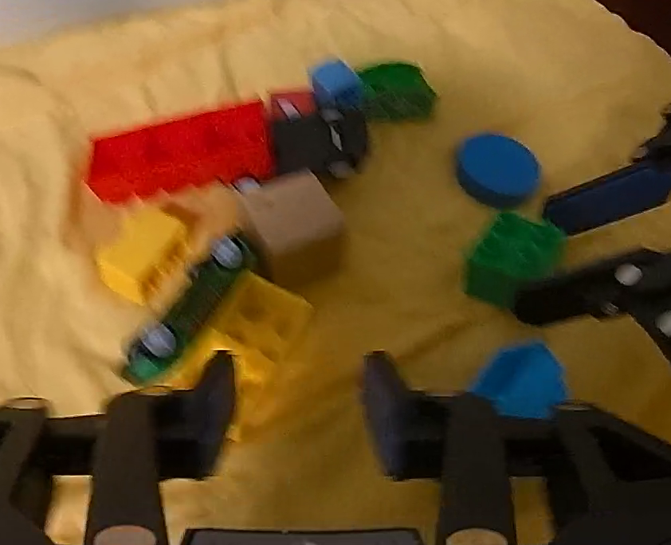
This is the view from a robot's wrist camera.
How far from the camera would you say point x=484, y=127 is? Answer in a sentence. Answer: The distance from the camera to point x=484, y=127 is 28.1 centimetres.
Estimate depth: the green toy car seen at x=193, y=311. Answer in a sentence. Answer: From the viewpoint of this photo, the green toy car seen at x=193, y=311 is 18.4 centimetres away.
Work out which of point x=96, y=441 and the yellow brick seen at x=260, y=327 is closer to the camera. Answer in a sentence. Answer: Depth-wise, of point x=96, y=441 and the yellow brick seen at x=260, y=327, the nearer is point x=96, y=441.
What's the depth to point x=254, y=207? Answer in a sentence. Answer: Point x=254, y=207 lies at roughly 20.8 centimetres from the camera.
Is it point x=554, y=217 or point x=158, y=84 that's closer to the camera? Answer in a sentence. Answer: Checking point x=554, y=217 against point x=158, y=84, the one with less depth is point x=554, y=217.
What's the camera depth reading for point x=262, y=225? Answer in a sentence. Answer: In camera coordinates, point x=262, y=225 has a depth of 20.4 centimetres.
